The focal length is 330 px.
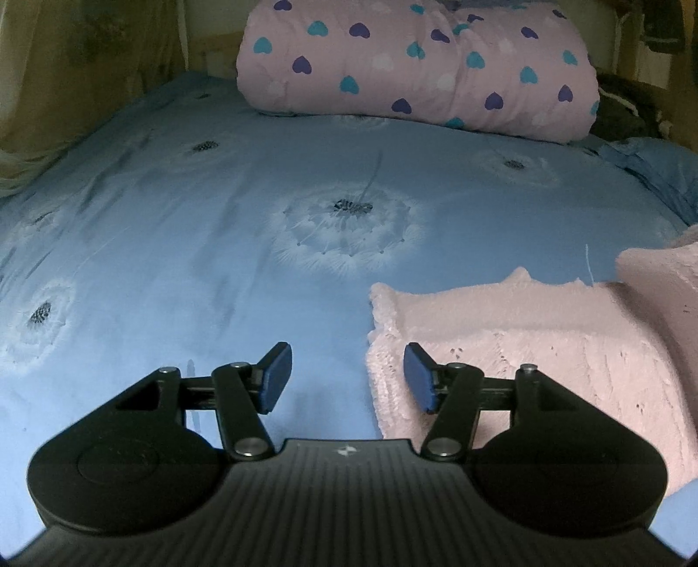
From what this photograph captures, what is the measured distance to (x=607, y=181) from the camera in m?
0.519

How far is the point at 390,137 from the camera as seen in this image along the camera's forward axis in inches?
23.56

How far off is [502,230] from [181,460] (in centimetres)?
38.6

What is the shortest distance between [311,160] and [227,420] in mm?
490

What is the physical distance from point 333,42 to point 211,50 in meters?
0.927

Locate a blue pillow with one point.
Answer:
(659, 175)

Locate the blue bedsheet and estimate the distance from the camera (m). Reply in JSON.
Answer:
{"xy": [196, 271], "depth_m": 0.304}

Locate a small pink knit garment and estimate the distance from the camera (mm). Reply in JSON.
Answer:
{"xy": [532, 349], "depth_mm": 182}

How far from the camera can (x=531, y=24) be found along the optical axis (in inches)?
20.33

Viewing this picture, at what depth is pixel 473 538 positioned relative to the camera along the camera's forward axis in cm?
3.5

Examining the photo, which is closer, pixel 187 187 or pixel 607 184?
pixel 187 187

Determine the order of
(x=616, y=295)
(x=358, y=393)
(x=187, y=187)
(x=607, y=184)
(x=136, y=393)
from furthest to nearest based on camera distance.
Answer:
(x=607, y=184) > (x=187, y=187) > (x=616, y=295) > (x=358, y=393) > (x=136, y=393)

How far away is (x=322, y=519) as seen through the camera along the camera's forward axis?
41mm

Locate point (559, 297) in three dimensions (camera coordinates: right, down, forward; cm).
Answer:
(20.3, 2.4, 26.7)

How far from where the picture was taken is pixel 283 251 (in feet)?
1.066

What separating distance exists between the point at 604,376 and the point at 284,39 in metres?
0.788

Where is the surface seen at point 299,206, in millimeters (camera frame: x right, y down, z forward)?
(-61, -81, 390)

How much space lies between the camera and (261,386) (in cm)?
10.0

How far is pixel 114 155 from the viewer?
582 mm

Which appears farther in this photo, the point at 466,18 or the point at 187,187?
the point at 466,18
